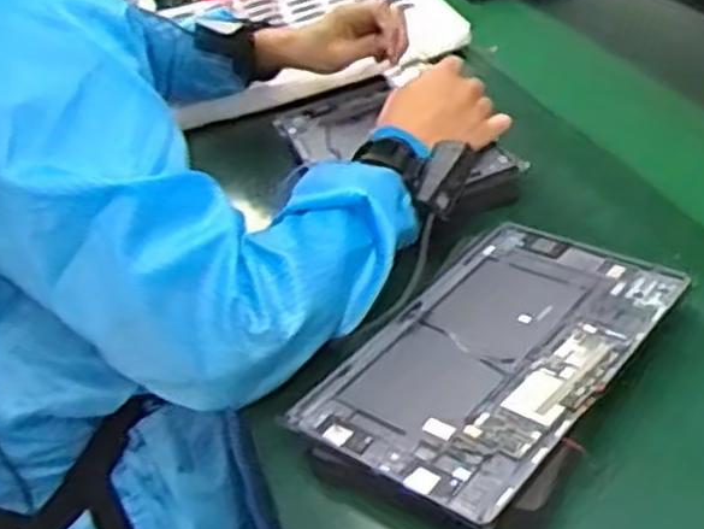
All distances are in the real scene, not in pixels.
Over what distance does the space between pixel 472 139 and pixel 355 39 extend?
175 mm

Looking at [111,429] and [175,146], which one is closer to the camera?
[175,146]

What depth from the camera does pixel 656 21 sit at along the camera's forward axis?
1.406m

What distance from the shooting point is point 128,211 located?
0.578 metres

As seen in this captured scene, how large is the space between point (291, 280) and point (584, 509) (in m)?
0.242

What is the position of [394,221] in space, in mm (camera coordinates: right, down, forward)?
(32, -32, 693)

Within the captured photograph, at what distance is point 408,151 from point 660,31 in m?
0.850

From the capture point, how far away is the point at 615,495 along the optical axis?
51.5 centimetres

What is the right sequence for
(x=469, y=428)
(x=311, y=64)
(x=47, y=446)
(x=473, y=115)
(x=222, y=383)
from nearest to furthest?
(x=469, y=428) → (x=222, y=383) → (x=47, y=446) → (x=473, y=115) → (x=311, y=64)

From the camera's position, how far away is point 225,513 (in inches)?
30.66

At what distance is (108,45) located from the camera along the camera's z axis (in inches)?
24.46

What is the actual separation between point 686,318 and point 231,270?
0.997 feet

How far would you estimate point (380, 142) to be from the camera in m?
0.740

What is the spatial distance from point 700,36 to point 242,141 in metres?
0.890

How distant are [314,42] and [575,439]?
20.70 inches

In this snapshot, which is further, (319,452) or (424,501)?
(319,452)

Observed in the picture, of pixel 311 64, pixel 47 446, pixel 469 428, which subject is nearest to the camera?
pixel 469 428

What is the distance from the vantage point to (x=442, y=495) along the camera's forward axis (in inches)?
20.79

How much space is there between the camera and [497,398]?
57.5 centimetres

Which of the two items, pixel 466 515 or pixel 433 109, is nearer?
pixel 466 515

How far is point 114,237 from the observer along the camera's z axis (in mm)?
594

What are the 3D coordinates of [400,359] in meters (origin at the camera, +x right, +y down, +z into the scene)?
(0.032, 0.064, 0.625)

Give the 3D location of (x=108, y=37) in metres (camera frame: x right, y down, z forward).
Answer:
(-0.158, -0.148, 0.625)
